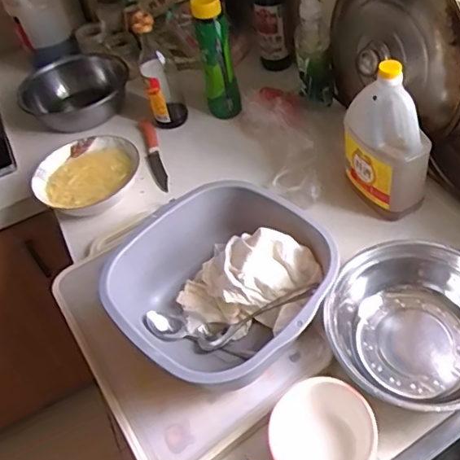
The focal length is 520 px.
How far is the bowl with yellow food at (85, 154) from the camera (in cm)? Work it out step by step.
Endpoints: (32, 176), (134, 176)
Actual span ≈ 17.1 cm
Apparent span = 134 - 32 = 102 px
Depth = focal length · actual span / apparent span = 520 · 17.1 / 102 = 87.2 cm
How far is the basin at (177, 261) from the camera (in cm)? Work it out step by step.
Endpoints: (144, 356), (294, 206)
Actual span ≈ 27.5 cm
Apparent span = √((294 - 144)² + (356 - 206)²) = 212 px
Depth = focal length · actual span / apparent span = 520 · 27.5 / 212 = 67.5 cm
